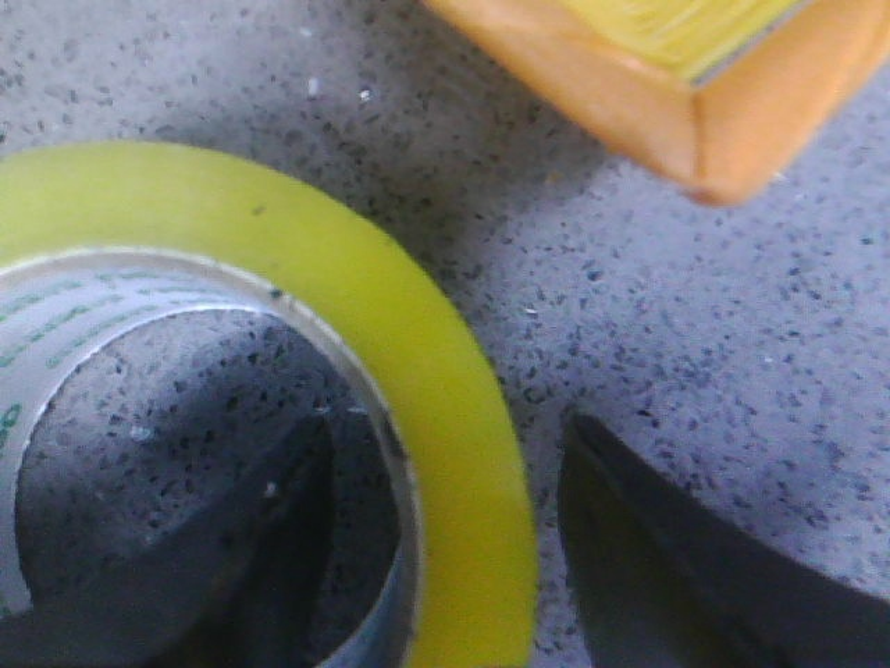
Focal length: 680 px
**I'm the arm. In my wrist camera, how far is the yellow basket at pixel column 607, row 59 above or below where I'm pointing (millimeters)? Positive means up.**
70

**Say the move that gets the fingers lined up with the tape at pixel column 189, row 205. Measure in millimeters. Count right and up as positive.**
-34, 52

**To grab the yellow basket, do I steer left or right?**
right

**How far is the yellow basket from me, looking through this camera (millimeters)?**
77

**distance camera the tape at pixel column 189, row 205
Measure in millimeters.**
91

